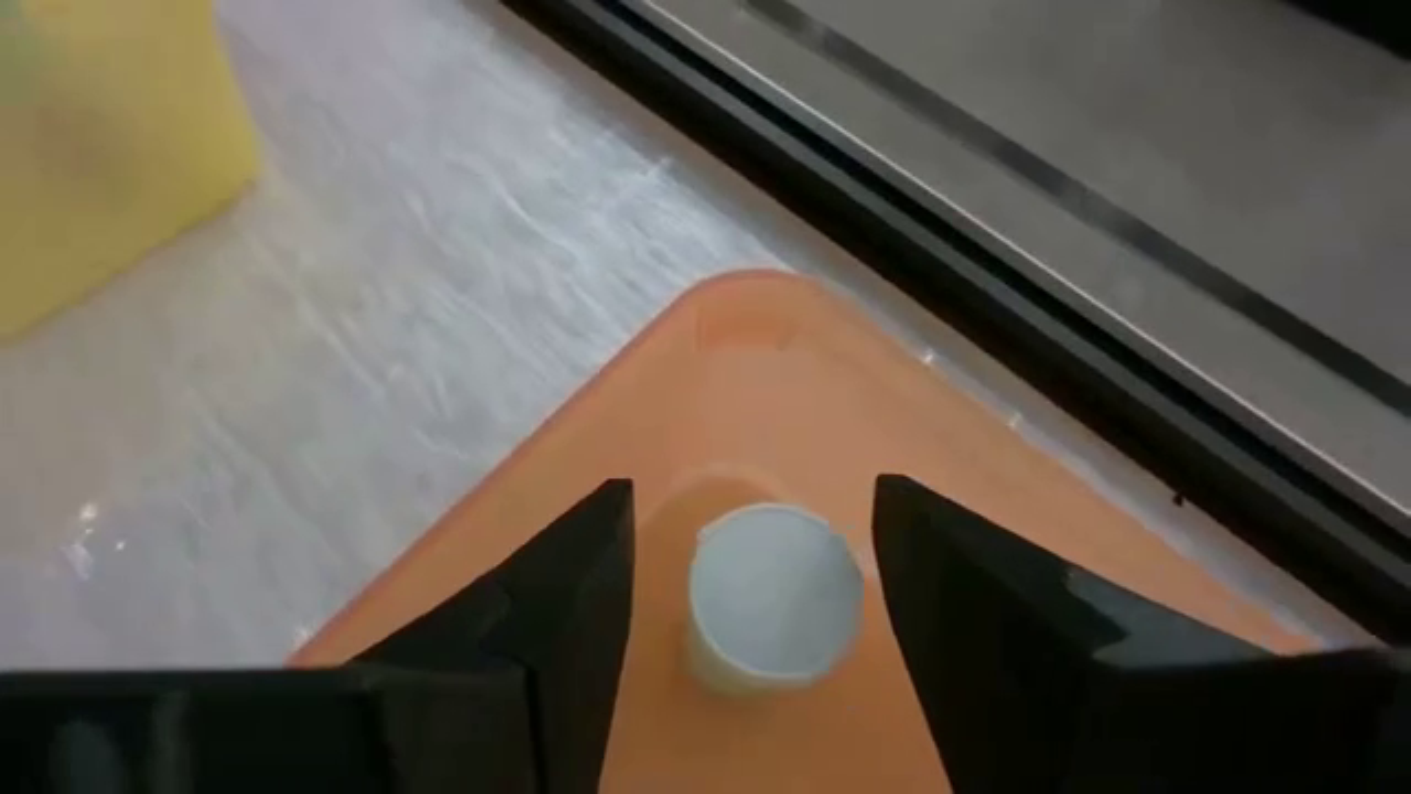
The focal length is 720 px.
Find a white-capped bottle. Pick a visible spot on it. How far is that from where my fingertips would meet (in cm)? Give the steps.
Where the fingertips would meet: pixel (772, 516), depth ≈ 10.9 cm
White-capped bottle: pixel (772, 596), depth ≈ 10.9 cm
Ahead = object depth − fingertip depth = 10.9 − 10.9 = 0.0 cm
Right of the fingertips ≈ 0.0 cm
Down from the fingertips ≈ 1.2 cm
Straight-line distance = √(ahead² + right² + down²) = √(0.0² + 0.0² + 1.2²) = 1.2 cm
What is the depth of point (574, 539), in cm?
8.3
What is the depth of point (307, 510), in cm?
17.3
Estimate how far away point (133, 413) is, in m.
0.182
